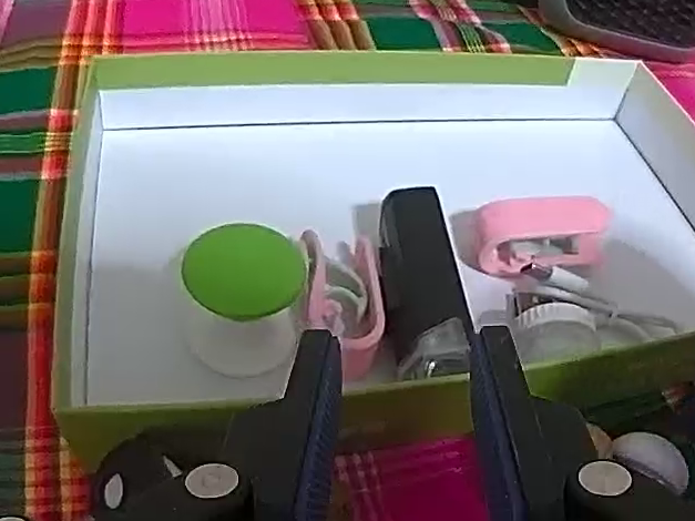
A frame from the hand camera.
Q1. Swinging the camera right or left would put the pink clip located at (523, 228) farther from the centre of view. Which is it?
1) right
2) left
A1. 2

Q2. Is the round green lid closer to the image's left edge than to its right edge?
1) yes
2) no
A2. 1

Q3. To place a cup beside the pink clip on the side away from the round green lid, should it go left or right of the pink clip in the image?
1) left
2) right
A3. 2

